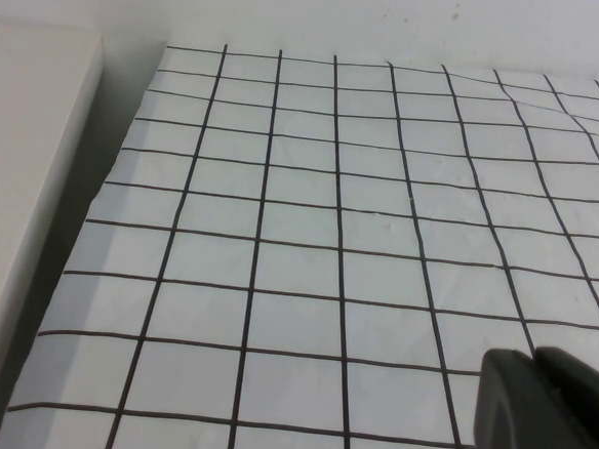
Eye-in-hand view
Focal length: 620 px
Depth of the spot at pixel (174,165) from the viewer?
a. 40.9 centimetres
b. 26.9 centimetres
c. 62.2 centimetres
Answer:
a.
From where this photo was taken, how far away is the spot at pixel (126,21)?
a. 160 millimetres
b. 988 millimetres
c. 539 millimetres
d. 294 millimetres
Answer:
c.
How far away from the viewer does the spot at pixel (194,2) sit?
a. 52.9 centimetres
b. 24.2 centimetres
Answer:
a.
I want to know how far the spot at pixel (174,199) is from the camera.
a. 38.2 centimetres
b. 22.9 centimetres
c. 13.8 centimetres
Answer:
a.
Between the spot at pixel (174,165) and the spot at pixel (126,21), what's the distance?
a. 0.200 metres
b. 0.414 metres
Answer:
a.
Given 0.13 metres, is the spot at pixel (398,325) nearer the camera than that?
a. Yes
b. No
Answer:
b.
